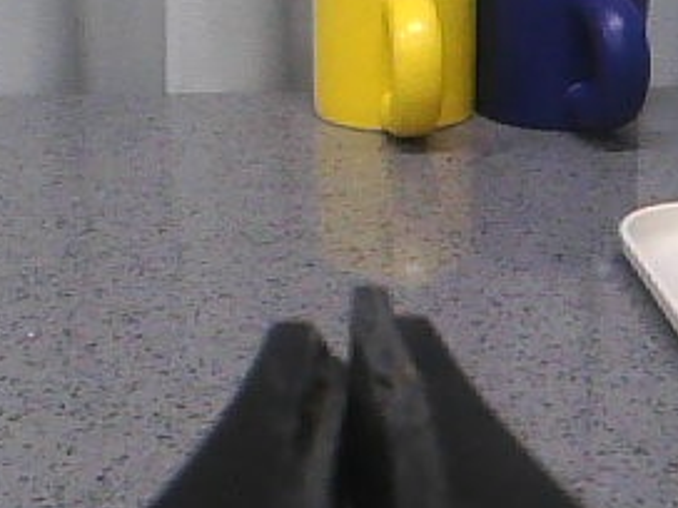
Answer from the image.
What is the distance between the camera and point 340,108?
25.1 in
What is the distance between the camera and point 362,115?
24.7 in
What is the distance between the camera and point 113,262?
18.3 in
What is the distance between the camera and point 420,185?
21.5 in
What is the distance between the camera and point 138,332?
16.0 in
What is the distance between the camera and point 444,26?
23.9 in
